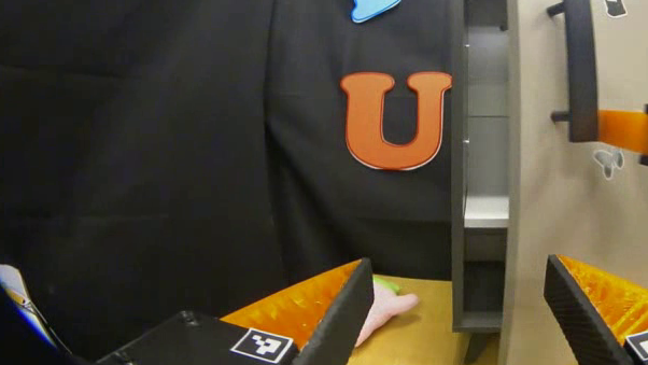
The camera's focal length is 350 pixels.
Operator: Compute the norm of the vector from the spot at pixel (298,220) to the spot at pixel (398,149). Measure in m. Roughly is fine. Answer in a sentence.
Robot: The distance is about 0.40 m.
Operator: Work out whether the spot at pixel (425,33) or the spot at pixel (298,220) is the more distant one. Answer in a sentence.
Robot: The spot at pixel (298,220) is further.
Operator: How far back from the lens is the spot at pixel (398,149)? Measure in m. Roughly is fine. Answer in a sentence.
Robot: It's 0.88 m away.
